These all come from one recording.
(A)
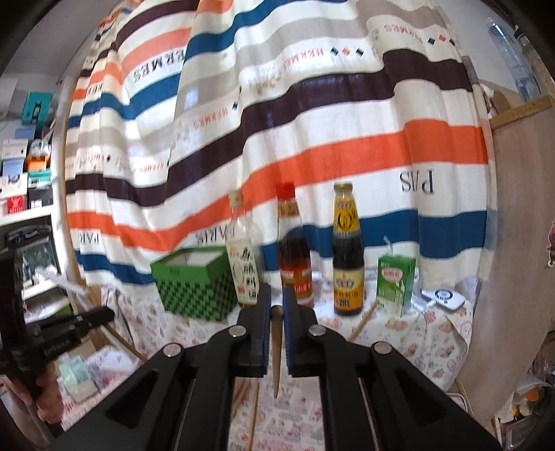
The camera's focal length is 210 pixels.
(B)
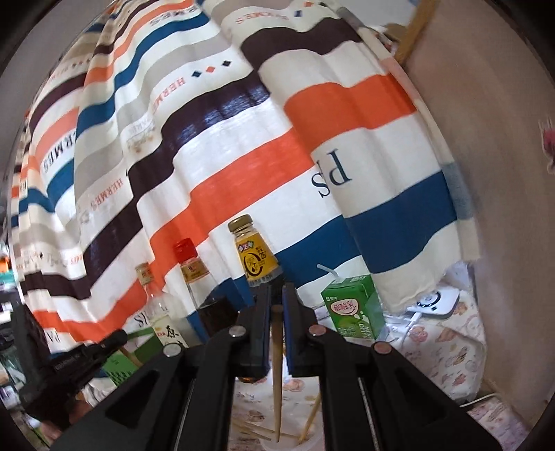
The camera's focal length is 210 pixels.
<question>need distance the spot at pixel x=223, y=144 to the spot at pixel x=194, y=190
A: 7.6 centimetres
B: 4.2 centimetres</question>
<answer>A</answer>
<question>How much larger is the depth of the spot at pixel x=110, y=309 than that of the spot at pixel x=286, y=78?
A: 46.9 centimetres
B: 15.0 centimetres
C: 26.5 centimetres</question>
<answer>B</answer>
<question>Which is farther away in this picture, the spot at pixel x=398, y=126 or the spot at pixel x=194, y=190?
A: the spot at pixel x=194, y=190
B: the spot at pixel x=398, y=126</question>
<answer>A</answer>
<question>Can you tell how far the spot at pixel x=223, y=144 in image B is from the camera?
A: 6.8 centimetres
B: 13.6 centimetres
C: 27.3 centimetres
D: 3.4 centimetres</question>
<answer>C</answer>
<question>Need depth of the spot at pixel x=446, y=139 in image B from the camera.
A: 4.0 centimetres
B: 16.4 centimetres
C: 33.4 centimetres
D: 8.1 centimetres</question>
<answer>B</answer>
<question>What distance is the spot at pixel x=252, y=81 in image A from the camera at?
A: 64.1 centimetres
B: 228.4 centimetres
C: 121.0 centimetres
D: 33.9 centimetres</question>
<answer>D</answer>
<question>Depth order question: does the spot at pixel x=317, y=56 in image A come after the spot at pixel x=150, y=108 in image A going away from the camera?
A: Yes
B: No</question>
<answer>B</answer>
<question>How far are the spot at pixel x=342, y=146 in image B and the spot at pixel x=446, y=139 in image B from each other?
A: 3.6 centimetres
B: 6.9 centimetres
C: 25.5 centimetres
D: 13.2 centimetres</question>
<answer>D</answer>
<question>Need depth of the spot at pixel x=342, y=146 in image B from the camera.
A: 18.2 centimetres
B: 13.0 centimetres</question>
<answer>A</answer>
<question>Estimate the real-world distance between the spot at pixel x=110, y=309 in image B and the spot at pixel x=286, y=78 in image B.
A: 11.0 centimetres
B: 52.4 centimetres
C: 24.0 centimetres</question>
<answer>B</answer>
